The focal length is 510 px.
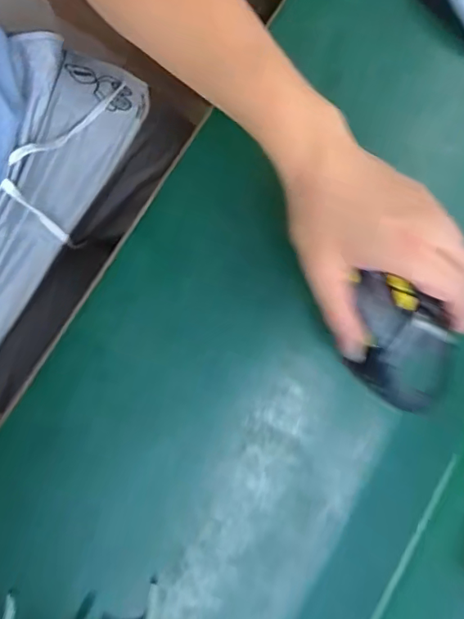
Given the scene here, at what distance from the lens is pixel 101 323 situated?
40.9 centimetres

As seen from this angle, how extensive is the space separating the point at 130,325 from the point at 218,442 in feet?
0.35

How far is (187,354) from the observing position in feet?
1.37

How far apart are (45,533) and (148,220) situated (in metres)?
0.23

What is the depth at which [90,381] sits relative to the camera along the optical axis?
411 millimetres

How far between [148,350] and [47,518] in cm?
13.2

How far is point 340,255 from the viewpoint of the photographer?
32.8cm

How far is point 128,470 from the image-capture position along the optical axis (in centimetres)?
42.2

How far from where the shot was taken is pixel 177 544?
0.43 metres

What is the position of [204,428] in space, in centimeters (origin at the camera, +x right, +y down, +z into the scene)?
(-2.2, 7.8, 42.1)

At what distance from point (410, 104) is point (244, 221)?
17.3 cm

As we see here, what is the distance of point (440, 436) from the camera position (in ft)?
1.44

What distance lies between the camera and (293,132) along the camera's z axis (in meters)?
0.32

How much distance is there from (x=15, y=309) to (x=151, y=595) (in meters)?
0.26

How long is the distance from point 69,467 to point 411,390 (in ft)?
0.81

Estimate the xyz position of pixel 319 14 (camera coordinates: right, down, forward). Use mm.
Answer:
(74, -242, 378)

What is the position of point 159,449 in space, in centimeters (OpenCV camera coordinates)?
(-5.5, 9.3, 42.2)

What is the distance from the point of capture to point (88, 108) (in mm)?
497
